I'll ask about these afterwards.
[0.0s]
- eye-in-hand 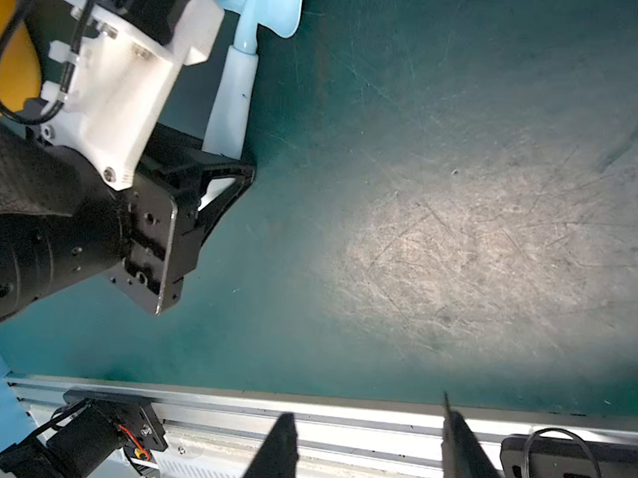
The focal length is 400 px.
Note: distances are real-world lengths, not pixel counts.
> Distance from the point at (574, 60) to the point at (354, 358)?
They're about 223 mm apart.
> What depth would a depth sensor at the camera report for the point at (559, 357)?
216 mm, roughly.
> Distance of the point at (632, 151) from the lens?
Maybe 161 mm.
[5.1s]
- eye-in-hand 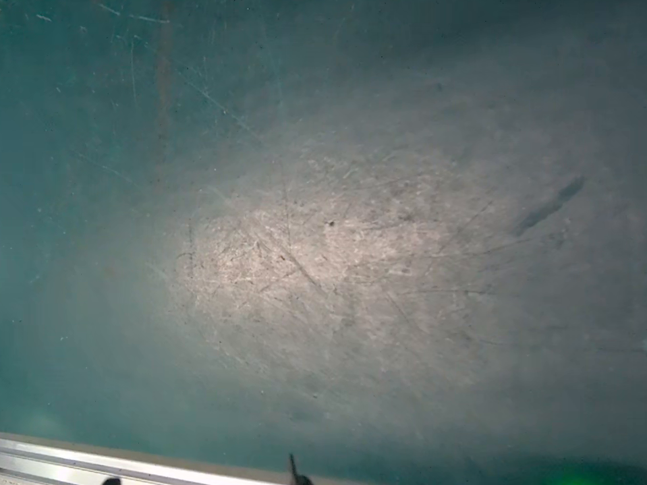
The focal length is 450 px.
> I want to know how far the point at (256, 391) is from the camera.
253 mm.
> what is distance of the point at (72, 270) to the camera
Roughly 249 mm.
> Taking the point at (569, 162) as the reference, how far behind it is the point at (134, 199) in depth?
Something like 39 mm.
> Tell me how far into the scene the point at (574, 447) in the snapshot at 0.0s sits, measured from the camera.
227 mm.
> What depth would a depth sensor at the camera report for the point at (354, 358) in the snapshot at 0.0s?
I'd estimate 300 mm.
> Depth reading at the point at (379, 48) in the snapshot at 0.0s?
201 mm, roughly.
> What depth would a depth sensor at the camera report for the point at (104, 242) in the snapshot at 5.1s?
Around 234 mm.
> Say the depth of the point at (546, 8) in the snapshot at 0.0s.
Approximately 157 mm.
